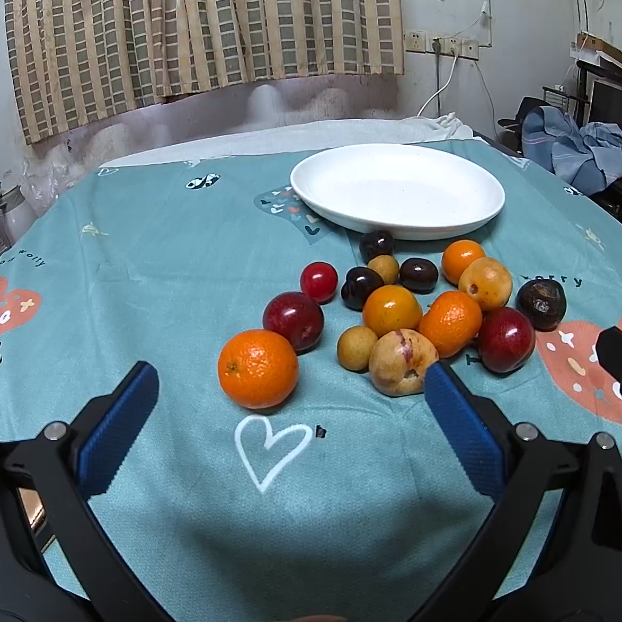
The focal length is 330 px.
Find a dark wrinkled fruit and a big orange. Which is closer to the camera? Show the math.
Dark wrinkled fruit: at (542, 300), depth ≈ 18.9 cm
Big orange: at (256, 364), depth ≈ 16.3 cm
Comparison: 16.3 < 18.9
Answer: big orange
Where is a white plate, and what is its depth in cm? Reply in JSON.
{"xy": [415, 192], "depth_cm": 37.8}
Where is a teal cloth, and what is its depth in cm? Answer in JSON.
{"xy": [147, 266], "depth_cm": 30.3}
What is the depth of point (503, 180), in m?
0.36
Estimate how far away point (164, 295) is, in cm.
26.7
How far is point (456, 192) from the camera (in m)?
0.37
